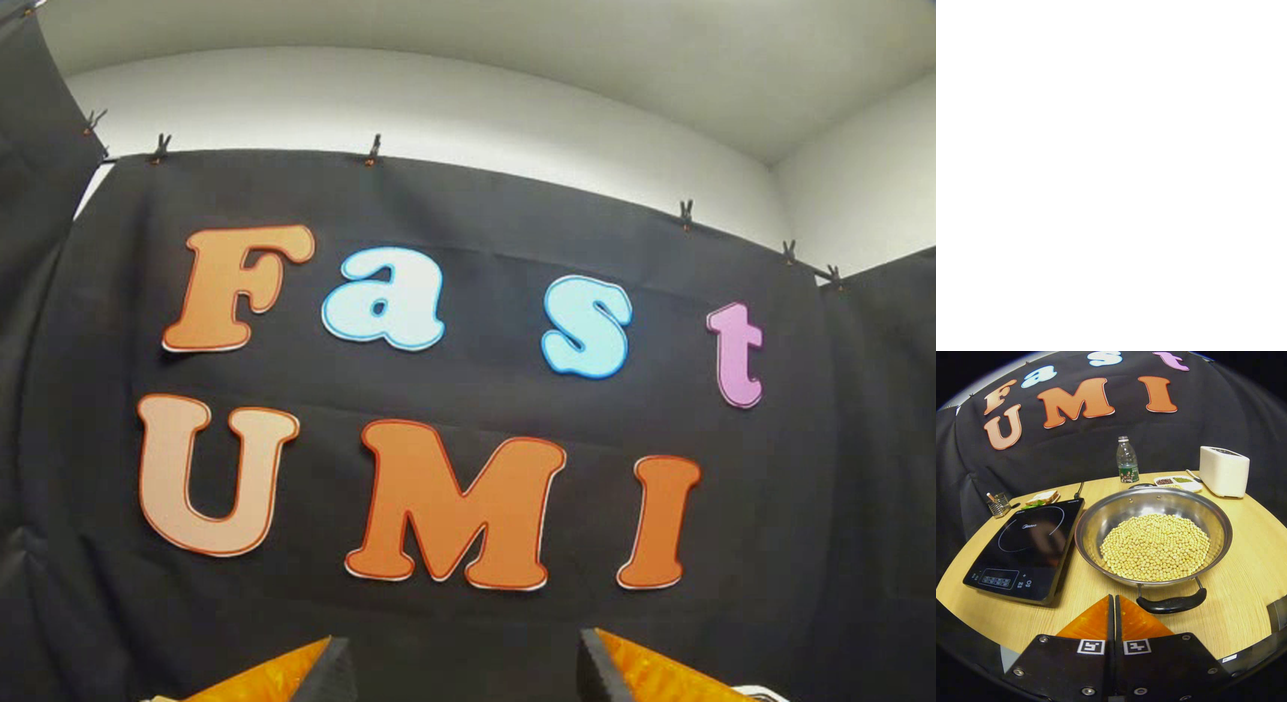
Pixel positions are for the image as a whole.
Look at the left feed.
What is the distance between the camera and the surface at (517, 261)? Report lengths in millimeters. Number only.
967
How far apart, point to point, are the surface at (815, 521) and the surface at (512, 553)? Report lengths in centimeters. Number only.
78.3
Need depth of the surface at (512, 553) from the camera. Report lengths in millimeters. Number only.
744
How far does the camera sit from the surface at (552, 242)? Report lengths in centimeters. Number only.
100.5
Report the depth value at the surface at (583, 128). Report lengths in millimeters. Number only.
2114
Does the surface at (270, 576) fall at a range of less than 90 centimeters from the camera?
yes
